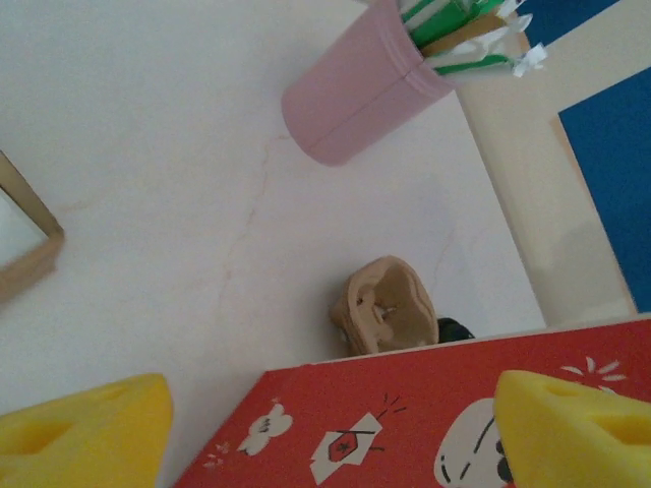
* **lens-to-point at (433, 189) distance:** 22 inches
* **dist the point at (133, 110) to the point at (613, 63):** 27 inches
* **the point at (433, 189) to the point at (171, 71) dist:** 15 inches
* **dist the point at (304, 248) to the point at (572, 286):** 21 inches
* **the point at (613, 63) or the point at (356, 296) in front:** the point at (356, 296)
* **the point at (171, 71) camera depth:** 14 inches
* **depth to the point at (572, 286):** 27 inches
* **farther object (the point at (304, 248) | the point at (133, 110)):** the point at (304, 248)
